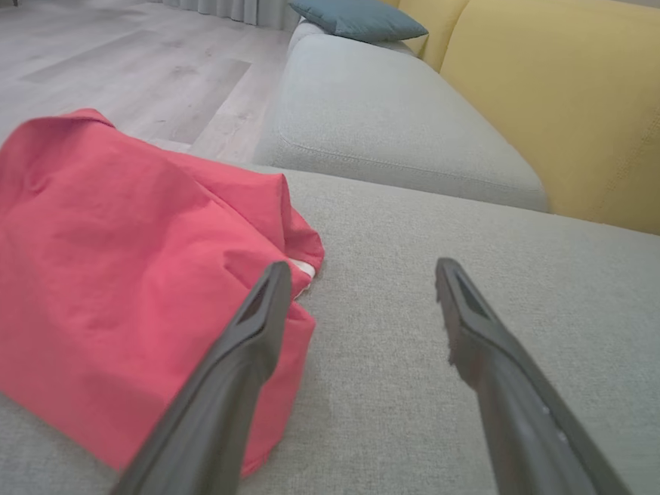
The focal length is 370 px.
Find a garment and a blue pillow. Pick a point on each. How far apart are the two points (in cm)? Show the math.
Garment: at (121, 233), depth ~ 19.4 cm
Blue pillow: at (356, 17), depth ~ 150.5 cm
Gap across the image ~ 91.5 cm
Depth gap = 150.5 - 19.4 = 131.1 cm
Straight-line distance = sqrt(gap across the image**2 + depth gap**2) = sqrt(91.5**2 + 131.1**2) = 159.9 cm
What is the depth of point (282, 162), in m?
0.609
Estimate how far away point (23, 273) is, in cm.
16.9
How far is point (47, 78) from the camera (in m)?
1.372
